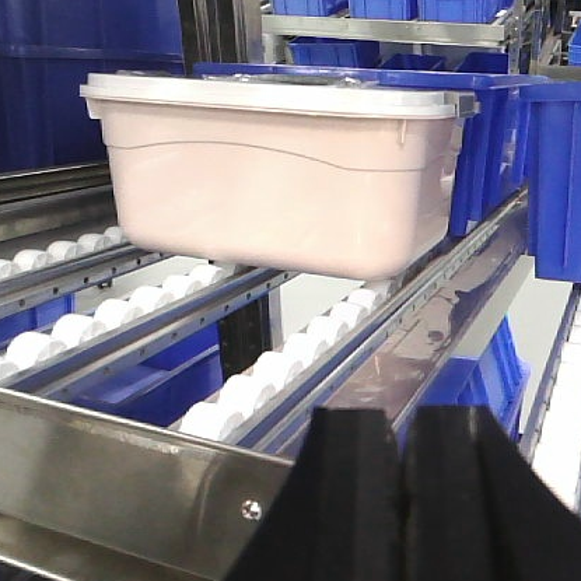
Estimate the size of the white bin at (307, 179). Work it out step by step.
Physical size: about 29.1 cm
Opposite edges: (111, 170), (451, 187)
Size in pixels = sqrt((451 - 111)^2 + (187 - 170)^2) = 340 px
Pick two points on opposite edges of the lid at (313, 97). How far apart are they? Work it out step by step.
Physical size: about 31.4 cm
Opposite edges: (87, 82), (473, 108)
Size in pixels = sqrt((473 - 87)^2 + (108 - 82)^2) = 387 px
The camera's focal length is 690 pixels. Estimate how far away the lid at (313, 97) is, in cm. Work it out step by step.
Distance = focal length * physical size / size in pixels = 690 * 31.4 / 387 = 56.0 cm
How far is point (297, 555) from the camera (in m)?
0.08
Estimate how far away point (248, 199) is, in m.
0.56
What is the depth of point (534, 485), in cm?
9.1
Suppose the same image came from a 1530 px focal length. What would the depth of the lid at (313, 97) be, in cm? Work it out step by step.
Distance = focal length * physical size / size in pixels = 1530 * 31.4 / 387 = 124.1 cm
